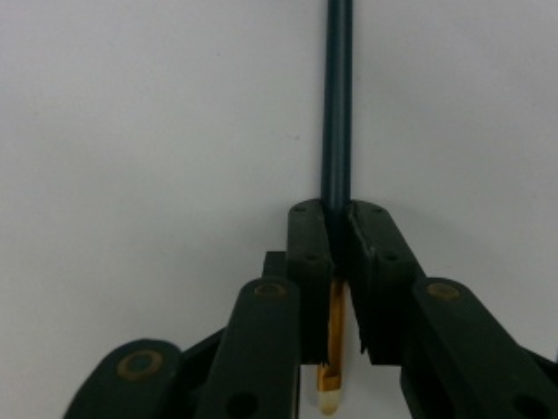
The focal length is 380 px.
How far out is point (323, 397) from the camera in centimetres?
9.9

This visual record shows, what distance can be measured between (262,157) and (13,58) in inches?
2.59

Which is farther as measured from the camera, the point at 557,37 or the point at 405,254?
the point at 557,37

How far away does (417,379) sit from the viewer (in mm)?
64

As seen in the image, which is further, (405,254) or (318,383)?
(318,383)

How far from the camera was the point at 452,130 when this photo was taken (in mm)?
104

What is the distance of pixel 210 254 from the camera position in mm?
107

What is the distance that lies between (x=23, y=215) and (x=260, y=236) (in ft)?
0.205

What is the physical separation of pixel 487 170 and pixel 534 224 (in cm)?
2.3

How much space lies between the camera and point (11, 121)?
0.100 m

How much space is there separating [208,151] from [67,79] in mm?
39

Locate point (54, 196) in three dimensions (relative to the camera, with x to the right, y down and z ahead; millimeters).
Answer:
(-59, -3, 103)

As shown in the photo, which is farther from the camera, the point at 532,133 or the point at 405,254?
the point at 532,133

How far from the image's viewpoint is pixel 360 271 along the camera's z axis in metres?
0.075

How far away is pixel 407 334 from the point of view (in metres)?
0.068

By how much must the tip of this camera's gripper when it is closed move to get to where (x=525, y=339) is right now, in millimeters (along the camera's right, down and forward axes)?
(62, 35, 3)

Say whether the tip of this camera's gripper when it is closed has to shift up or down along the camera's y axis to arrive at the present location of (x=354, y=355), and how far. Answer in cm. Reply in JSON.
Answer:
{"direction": "down", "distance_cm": 3.3}

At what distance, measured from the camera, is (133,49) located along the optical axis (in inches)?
3.85

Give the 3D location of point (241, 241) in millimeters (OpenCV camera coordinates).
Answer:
(-10, 9, 107)

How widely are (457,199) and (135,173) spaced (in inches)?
3.55

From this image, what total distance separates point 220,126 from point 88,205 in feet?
0.134

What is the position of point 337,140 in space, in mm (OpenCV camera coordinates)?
(16, -18, 99)

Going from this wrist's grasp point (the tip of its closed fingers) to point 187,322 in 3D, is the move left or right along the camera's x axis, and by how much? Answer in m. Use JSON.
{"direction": "left", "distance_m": 0.042}

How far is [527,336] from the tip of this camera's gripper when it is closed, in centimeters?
7.1

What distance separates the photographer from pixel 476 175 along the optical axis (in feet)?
0.347
